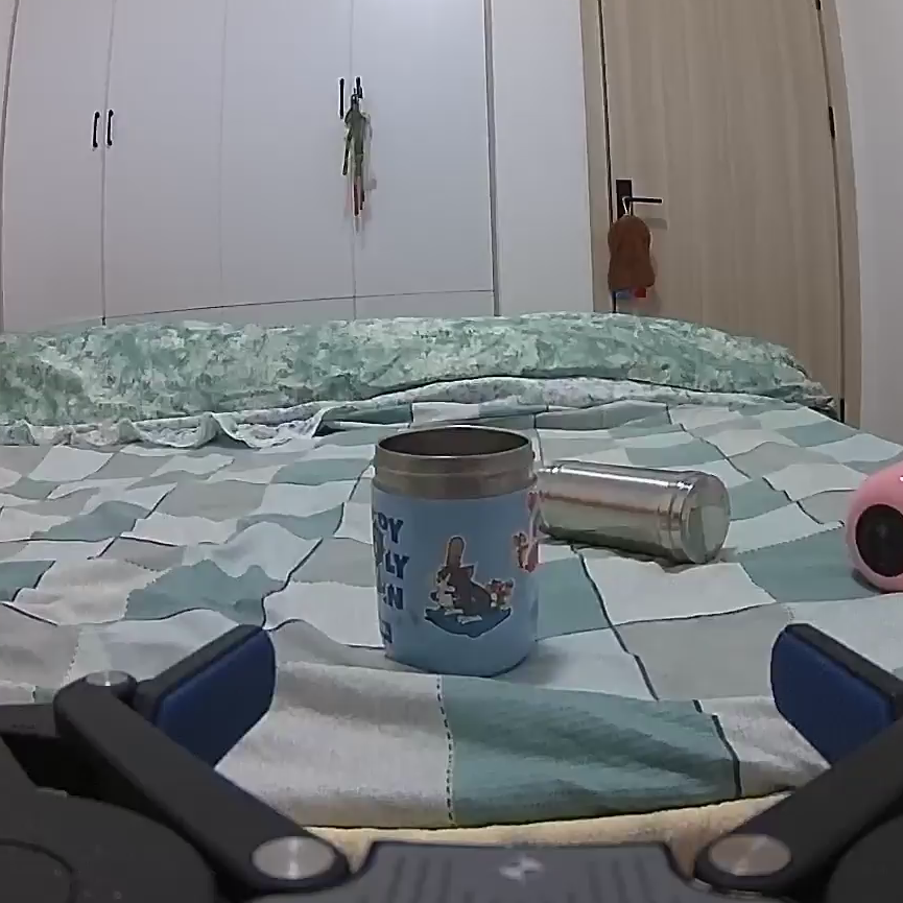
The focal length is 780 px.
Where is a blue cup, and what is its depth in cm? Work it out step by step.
Position in the image: (455, 536)
Edge pixels: (374, 550), (538, 550)
Apparent size = 538 - 374 = 164 px
True size ≈ 7.5 cm
Distance from the camera = focal length · true size / apparent size = 780 · 7.5 / 164 = 35.7 cm
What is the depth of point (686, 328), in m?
1.353
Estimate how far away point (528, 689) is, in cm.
28.9
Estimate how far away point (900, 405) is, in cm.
226.4
